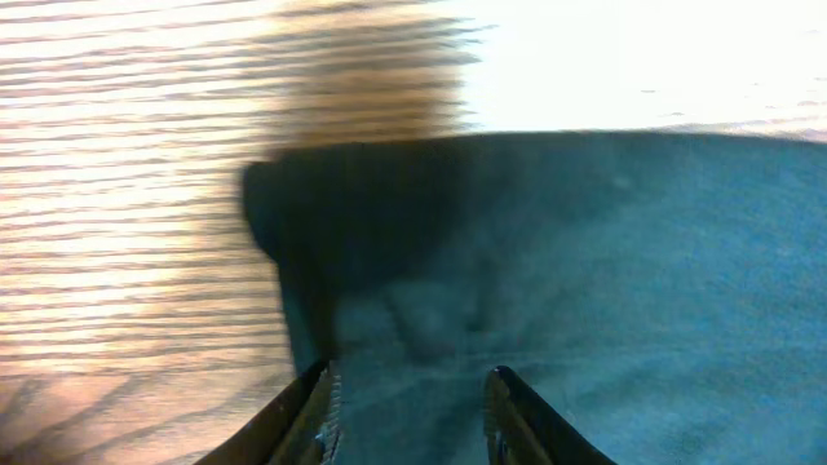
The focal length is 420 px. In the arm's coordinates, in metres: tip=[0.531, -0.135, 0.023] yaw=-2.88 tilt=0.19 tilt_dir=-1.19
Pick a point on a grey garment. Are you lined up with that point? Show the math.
Grey garment: at (601, 260)
Spot straight below the gripper: (413, 330)
Error right in the picture: about 0.050 m
Error up in the picture: about 0.022 m
Picture right, in the arm's axes = (cos(yaw), sin(yaw)) = (cos(-2.88), sin(-2.88)) = (-0.966, -0.259)
Picture up, in the arm's axes = (-sin(yaw), cos(yaw)) = (0.259, -0.966)
Move = error right * picture right + error up * picture up = 0.050 * (-0.966, -0.259) + 0.022 * (0.259, -0.966) = (-0.043, -0.034) m
New position = tip + move = (0.531, -0.135) + (-0.043, -0.034) = (0.488, -0.169) m
Distance to move = sqrt((-0.043)^2 + (-0.034)^2) = 0.055 m
Lined up (within 0.02 m)? 0.055 >= 0.02, so no
